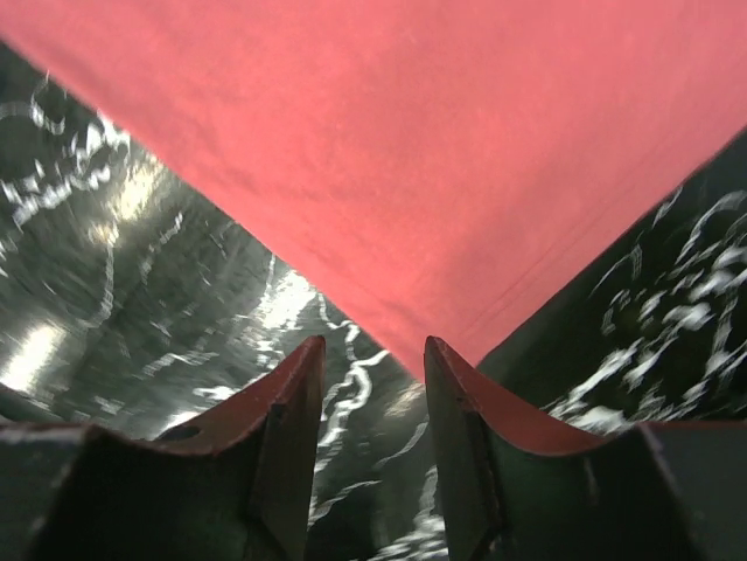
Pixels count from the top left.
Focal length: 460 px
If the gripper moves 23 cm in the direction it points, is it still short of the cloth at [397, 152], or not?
no
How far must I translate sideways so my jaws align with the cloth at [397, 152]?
1.2 cm right
